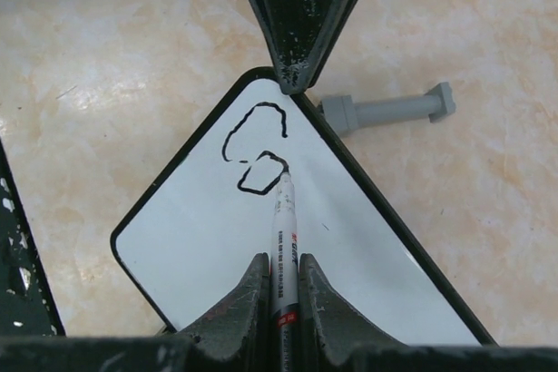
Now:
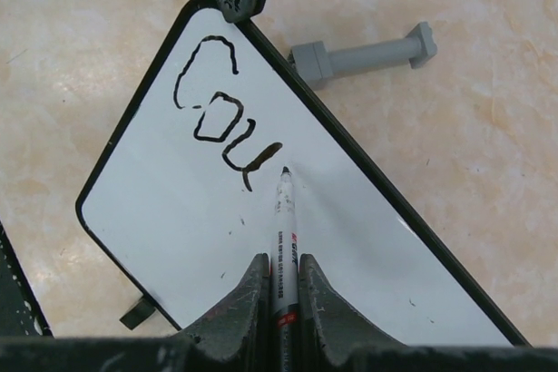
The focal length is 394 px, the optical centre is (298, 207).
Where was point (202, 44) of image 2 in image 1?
[256, 108]
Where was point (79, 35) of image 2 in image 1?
[124, 76]
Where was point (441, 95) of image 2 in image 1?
[457, 149]
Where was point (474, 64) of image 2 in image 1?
[489, 122]
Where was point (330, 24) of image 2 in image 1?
[357, 77]
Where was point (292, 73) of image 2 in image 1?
[335, 138]
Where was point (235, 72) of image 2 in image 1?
[284, 135]
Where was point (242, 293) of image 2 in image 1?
on the gripper
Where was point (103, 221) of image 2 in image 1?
[137, 255]
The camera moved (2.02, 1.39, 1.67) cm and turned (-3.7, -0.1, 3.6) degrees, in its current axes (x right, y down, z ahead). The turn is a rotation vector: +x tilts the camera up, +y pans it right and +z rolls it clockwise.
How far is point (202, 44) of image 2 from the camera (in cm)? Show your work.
In image 1: (256, 108)
Lens distortion: small
With the camera's turn undone = (256, 108) rotated by (3.7, 0.1, -3.6) degrees = (249, 83)
Shift in x = 249 - 202 = 47 px
Pixels from centre = 249 - 298 = -49 px
Depth = (focal length * move right - pixels from centre * move ahead) / shift = (394 * 2.02 - (-49) * 1.67) / 47 = (795.88 - (-81.83)) / 47 = 877.71 / 47 = 18.7 cm
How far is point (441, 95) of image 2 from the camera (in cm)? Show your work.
In image 1: (457, 149)
Lens distortion: small
With the camera's turn undone = (457, 149) rotated by (3.7, 0.1, -3.6) degrees = (455, 113)
Shift in y = 113 - 95 = 18 px
Pixels from centre = 113 - 207 = -94 px
Depth = (focal length * move down - pixels from centre * move ahead) / shift = (394 * 1.39 - (-94) * 1.67) / 18 = (547.66 - (-156.98)) / 18 = 704.64 / 18 = 39.1 cm
